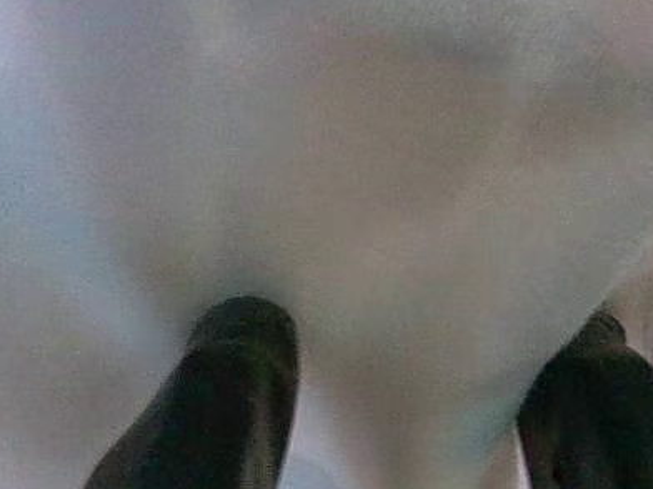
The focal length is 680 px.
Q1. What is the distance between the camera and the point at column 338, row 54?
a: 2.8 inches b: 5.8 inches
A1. a: 2.8 inches

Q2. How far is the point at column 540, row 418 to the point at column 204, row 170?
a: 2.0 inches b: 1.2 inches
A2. a: 2.0 inches

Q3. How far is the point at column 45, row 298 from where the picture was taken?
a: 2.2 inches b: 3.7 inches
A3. b: 3.7 inches

